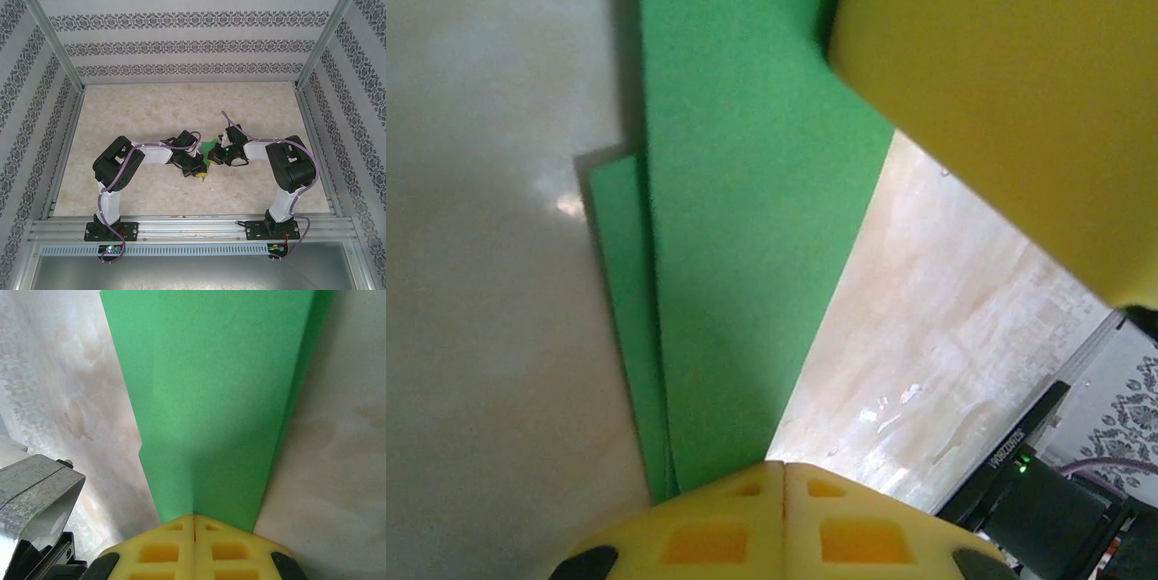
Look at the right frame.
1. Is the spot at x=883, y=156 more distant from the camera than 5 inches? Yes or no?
No.
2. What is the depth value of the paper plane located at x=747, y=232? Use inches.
2.4
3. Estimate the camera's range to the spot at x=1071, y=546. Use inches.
12.3
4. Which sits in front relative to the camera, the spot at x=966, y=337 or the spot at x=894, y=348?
spot at x=894, y=348
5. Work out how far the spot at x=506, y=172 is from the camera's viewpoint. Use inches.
1.6
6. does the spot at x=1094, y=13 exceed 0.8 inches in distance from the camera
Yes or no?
Yes.
